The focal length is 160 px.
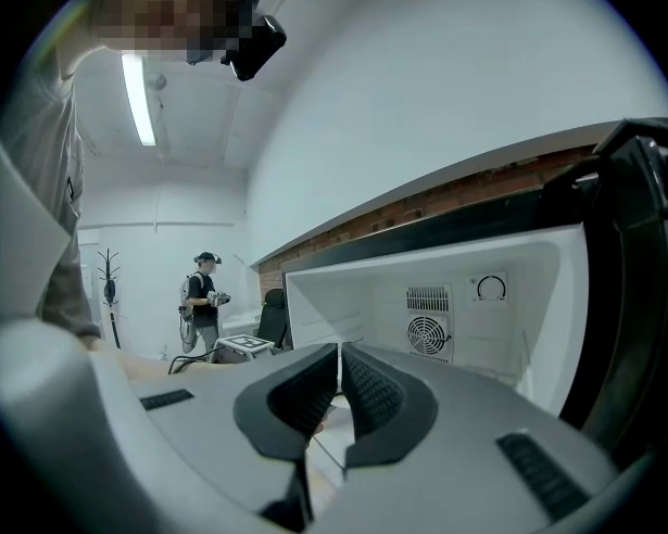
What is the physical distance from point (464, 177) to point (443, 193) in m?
0.079

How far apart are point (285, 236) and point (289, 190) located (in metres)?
0.307

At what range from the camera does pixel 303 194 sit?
0.858m

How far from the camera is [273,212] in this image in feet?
4.298

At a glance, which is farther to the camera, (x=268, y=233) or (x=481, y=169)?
(x=268, y=233)

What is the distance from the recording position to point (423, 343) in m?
0.293

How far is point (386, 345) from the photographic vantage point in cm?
38.5

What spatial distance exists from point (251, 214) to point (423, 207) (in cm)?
226.6

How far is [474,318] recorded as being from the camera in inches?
8.58

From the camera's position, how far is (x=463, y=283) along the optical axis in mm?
237

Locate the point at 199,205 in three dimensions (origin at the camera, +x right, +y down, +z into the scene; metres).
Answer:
(-2.132, -0.959, 2.114)

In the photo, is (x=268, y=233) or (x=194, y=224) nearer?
(x=268, y=233)

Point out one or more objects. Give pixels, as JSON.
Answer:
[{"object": "person", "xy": [204, 296]}]

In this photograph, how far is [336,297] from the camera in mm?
378

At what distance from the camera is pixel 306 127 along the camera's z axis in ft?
2.637

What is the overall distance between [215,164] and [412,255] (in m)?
3.438

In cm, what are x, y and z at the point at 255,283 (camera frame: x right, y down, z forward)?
(-126.0, 27.2, 252.2)

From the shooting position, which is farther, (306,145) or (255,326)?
(255,326)
